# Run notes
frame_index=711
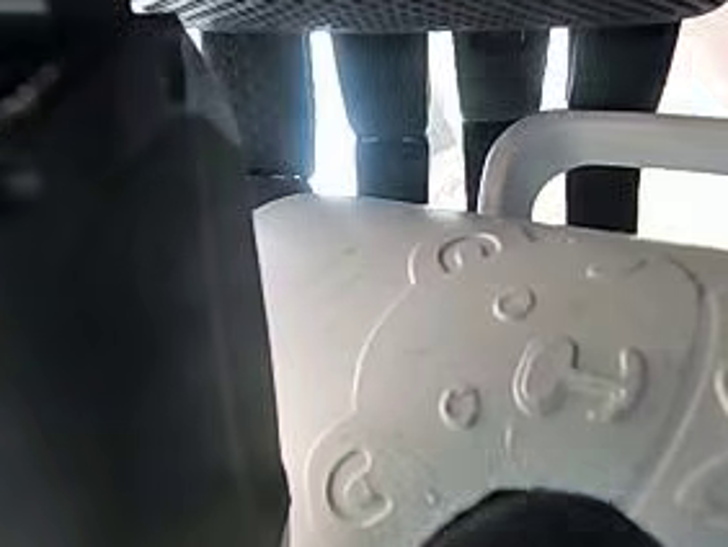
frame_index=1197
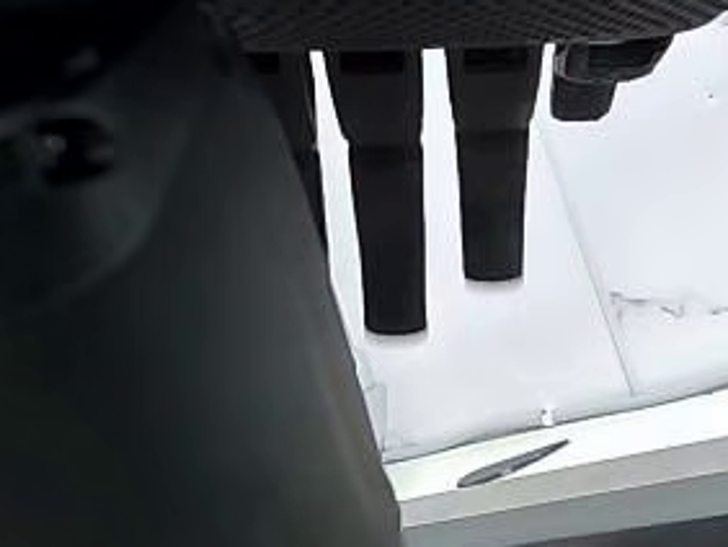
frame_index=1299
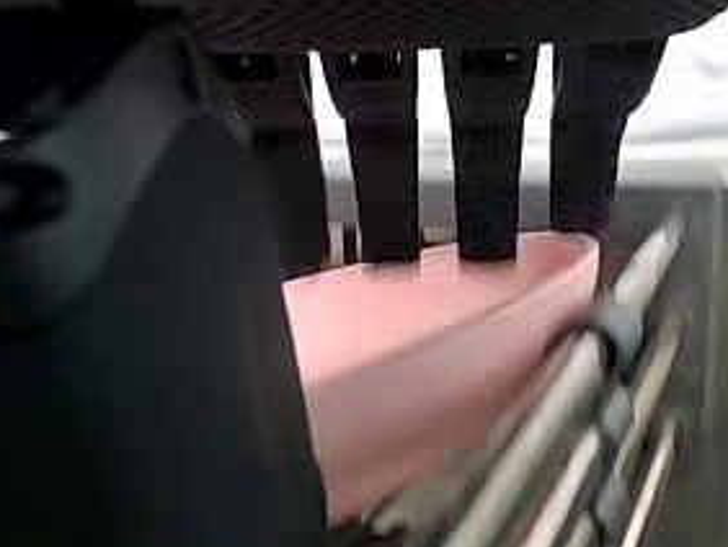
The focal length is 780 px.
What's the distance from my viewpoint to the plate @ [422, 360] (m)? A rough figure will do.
Somewhere near 0.10 m.
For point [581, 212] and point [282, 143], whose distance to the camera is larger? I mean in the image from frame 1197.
Point [581, 212] is farther.
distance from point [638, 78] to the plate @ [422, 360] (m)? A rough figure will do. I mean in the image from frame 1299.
About 0.06 m apart.
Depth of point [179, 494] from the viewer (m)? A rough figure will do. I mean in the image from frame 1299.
I'd estimate 0.05 m.
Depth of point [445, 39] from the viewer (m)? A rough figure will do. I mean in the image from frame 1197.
It's roughly 0.08 m from the lens.
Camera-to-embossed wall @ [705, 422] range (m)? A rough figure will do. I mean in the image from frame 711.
Around 0.06 m.
